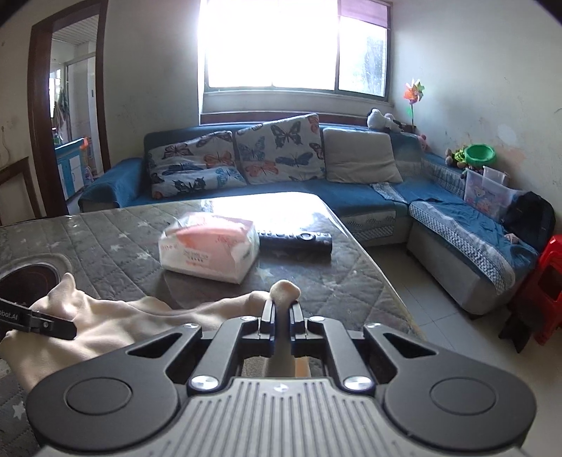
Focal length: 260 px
**Question:** Estimate, in the real 3D scene, the distance from the point at (182, 319) to the point at (265, 209). I need it in centimetres. A rough figure will do.
**Answer:** 34 centimetres.

**Question:** Measure how far the remote located at (295, 241) and the point at (468, 241) are from each other. I need it in centimetres. A rough figure will do.
**Answer:** 116 centimetres.

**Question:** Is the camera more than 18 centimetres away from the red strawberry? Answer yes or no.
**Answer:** No red strawberry in this image.

**Question:** the point at (314, 88) or the point at (75, 306) nearer to camera
**Answer:** The point at (75, 306).

